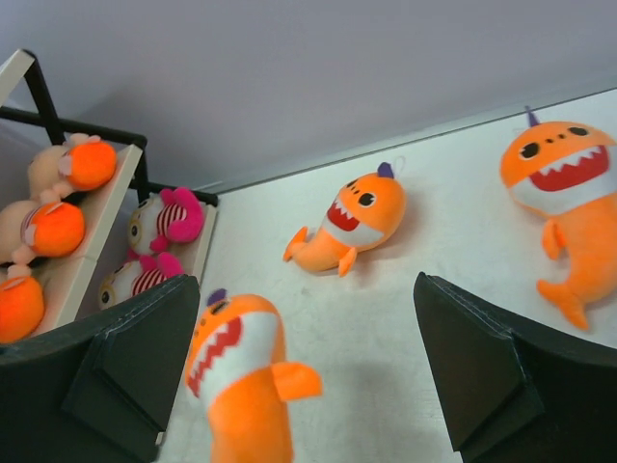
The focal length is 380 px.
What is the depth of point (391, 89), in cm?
61.8
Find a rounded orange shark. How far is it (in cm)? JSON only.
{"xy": [364, 214], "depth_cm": 51.7}
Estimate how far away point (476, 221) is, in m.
0.523
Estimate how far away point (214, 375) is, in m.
0.301
